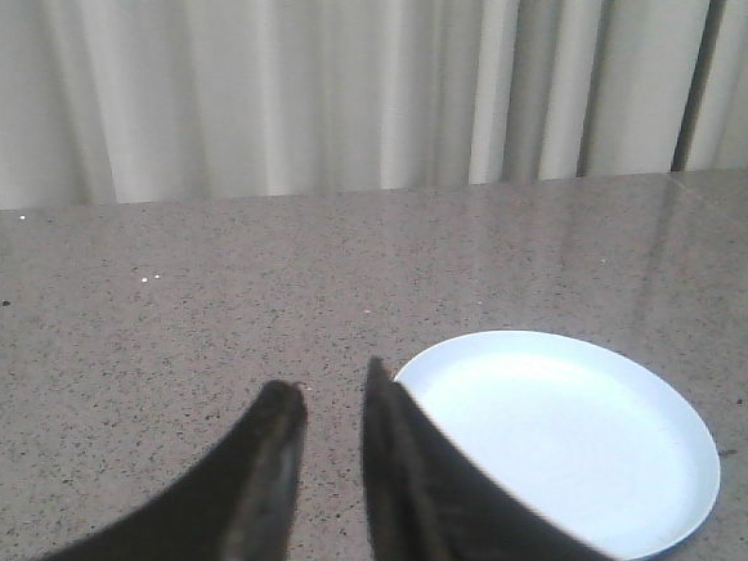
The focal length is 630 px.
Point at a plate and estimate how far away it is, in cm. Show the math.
Position in the image: (569, 423)
Endpoints: (447, 340), (703, 518)
Span in pixels = sqrt((703 - 447)**2 + (518 - 340)**2) = 312 px
True span ~ 18.0 cm
Distance = focal length * true span / span in pixels = 630 * 18.0 / 312 = 36.3 cm
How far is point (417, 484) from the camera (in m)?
0.081
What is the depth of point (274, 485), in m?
0.085
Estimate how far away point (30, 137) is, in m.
0.687
